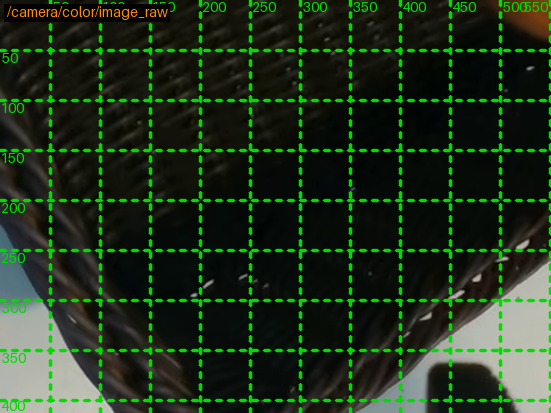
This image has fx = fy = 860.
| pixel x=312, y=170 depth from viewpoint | 30.6 cm |
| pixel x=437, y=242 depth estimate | 26.7 cm |
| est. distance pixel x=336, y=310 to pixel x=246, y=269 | 4.5 cm |
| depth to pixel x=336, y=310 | 25.6 cm |
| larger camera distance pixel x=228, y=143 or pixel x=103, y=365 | pixel x=228, y=143 |
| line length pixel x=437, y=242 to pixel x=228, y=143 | 7.7 cm |
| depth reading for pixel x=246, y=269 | 29.0 cm |
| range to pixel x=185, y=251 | 28.9 cm |
